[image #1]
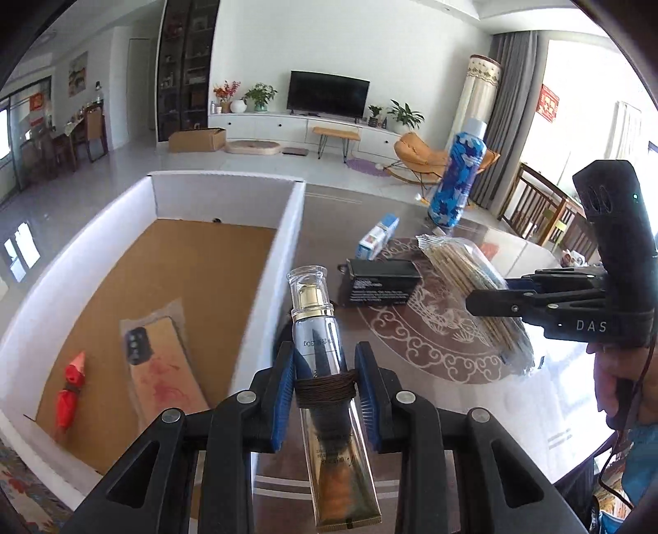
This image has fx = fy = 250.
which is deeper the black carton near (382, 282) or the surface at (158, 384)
The black carton near (382, 282)
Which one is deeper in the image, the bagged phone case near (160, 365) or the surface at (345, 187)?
The surface at (345, 187)
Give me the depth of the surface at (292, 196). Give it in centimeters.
35.0 cm
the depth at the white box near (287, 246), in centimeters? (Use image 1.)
26.8 cm
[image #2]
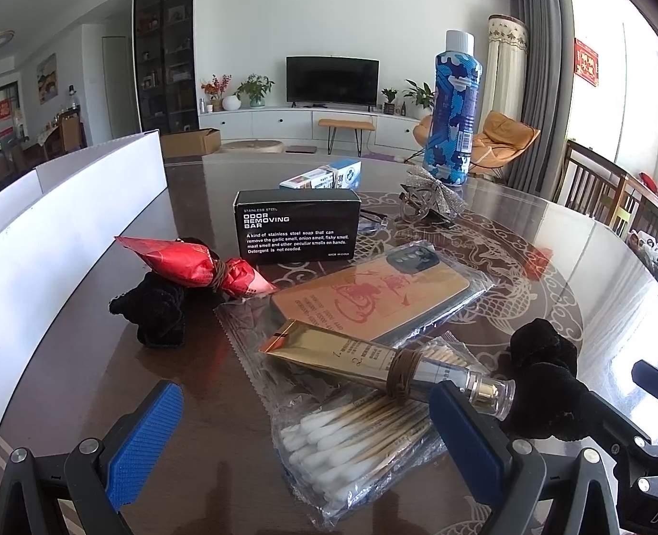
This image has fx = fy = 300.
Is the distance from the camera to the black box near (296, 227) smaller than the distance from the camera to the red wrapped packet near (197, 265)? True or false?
False
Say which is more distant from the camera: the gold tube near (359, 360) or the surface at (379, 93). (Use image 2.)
The surface at (379, 93)
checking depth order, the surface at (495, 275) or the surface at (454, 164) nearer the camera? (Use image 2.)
The surface at (495, 275)
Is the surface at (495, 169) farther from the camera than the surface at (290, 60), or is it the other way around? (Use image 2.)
The surface at (290, 60)
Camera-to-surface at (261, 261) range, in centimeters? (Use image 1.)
38.9 cm
